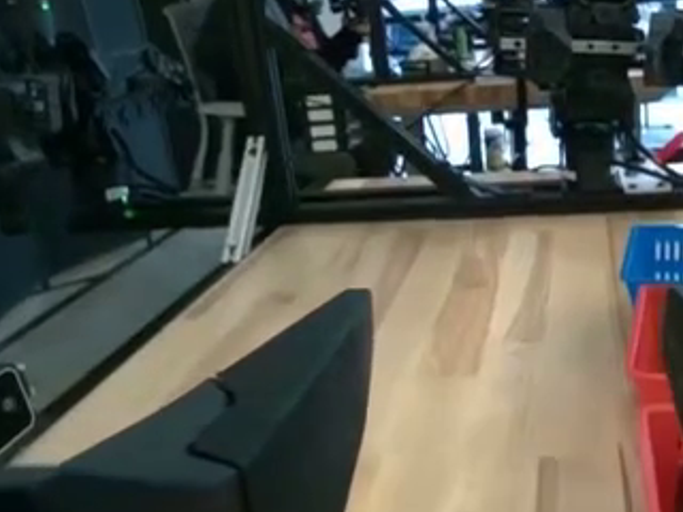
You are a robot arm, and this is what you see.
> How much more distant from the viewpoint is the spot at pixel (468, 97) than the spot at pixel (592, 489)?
around 136.3 centimetres
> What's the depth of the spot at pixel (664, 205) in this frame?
around 69.1 centimetres
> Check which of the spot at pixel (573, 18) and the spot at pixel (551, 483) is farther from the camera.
the spot at pixel (573, 18)
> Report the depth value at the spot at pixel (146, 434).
around 6.8 centimetres
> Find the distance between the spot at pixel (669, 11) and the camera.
around 51.6 centimetres
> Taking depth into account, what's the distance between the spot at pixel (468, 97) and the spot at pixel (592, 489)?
around 147.1 centimetres
